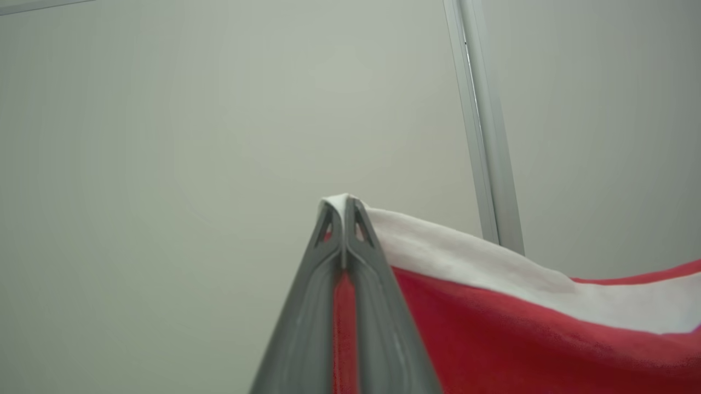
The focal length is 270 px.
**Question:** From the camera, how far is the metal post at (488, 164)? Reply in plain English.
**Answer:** In camera coordinates, the metal post at (488, 164) has a depth of 18.9 inches.

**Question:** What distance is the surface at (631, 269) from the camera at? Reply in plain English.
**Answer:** Relative to the camera, the surface at (631, 269) sits at a depth of 18.2 inches.

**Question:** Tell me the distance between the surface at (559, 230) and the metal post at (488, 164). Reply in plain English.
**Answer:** The direct distance between the surface at (559, 230) and the metal post at (488, 164) works out to 6.7 inches.

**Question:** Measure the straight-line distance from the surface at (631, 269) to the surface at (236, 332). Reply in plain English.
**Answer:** Taking depth into account, the surface at (631, 269) and the surface at (236, 332) are 27.7 inches apart.

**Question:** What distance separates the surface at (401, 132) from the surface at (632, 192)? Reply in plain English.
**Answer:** The vector from the surface at (401, 132) to the surface at (632, 192) has a length of 17.3 inches.

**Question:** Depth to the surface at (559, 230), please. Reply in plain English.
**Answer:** The distance between the lens and the surface at (559, 230) is 18.4 inches.

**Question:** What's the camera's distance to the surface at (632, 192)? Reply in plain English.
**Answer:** From the look of it, the surface at (632, 192) is 18.5 inches from the camera.

